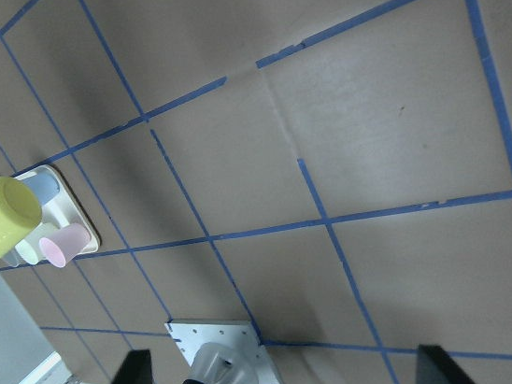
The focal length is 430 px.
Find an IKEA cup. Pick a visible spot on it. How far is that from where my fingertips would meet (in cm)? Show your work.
Where the fingertips would meet: at (281, 357), depth ≈ 16.0 cm
IKEA cup: at (65, 243), depth ≈ 91.5 cm
Ahead = object depth - fingertip depth = 91.5 - 16.0 = 75.5 cm
Right of the fingertips ≈ -39.8 cm
Down from the fingertips ≈ 3.2 cm
Straight-line distance = √(ahead² + right² + down²) = √(75.5² + (-39.8)² + 3.2²) = 85.4 cm
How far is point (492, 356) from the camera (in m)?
0.603
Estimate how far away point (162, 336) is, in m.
1.051
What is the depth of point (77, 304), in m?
1.201
